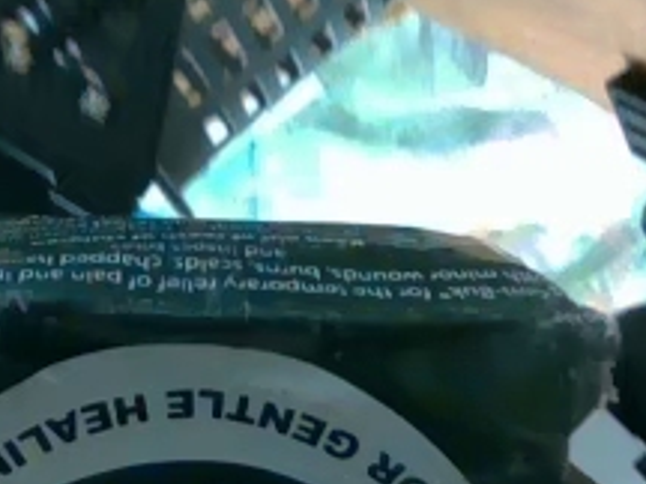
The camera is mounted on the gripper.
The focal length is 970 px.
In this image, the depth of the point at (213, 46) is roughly 460 mm.
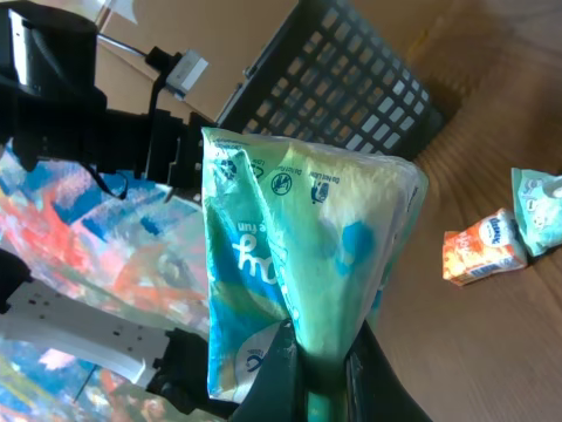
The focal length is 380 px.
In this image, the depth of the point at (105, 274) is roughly 1199 mm.
